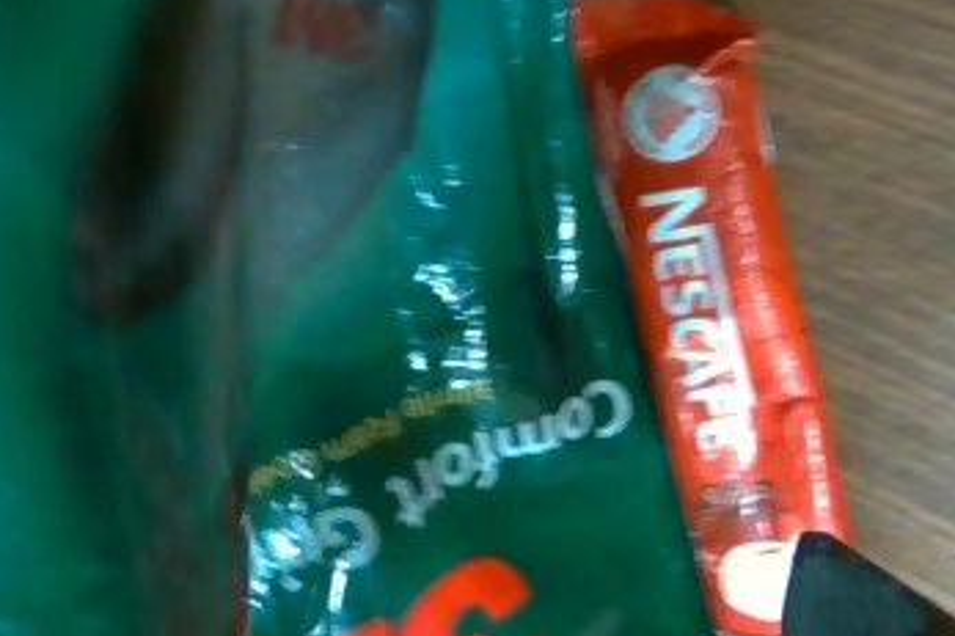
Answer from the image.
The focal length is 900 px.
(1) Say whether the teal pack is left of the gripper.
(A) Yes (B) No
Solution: (A) Yes
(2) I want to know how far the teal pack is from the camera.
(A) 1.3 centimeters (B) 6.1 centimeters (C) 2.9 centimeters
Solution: (B) 6.1 centimeters
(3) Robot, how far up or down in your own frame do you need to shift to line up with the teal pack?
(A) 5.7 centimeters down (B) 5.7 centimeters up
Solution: (B) 5.7 centimeters up
